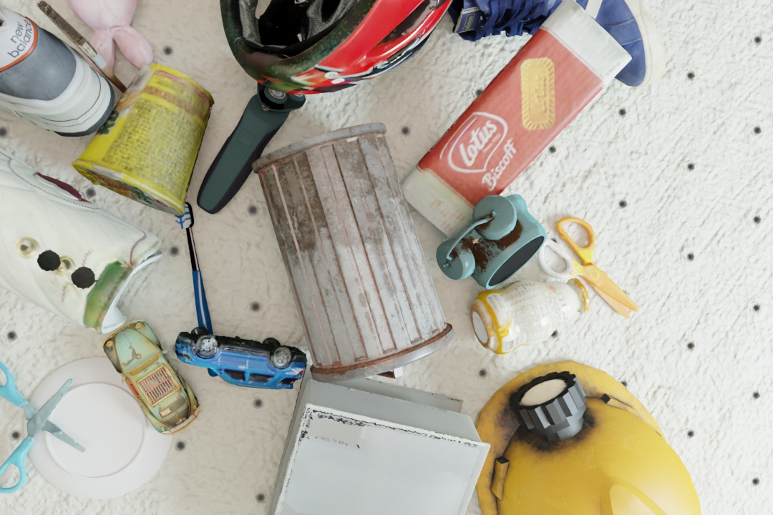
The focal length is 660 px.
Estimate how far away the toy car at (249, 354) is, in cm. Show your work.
Edges: (175, 348), (306, 368)
Physical size across the view ~ 12.0 cm
Apparent size = sqrt((306 - 175)**2 + (368 - 348)**2) = 133 px
Distance from the camera = focal length * physical size / apparent size = 660 * 12.0 / 133 = 59.5 cm
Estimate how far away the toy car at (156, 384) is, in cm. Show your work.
Edges: (118, 328), (185, 428)
Physical size across the view ~ 10.9 cm
Apparent size = sqrt((185 - 118)**2 + (428 - 328)**2) = 120 px
Distance from the camera = focal length * physical size / apparent size = 660 * 10.9 / 120 = 60.0 cm
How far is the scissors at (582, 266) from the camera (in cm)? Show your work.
Edges: (537, 253), (638, 309)
Physical size across the view ~ 11.6 cm
Apparent size = sqrt((638 - 537)**2 + (309 - 253)**2) = 115 px
Distance from the camera = focal length * physical size / apparent size = 660 * 11.6 / 115 = 66.6 cm
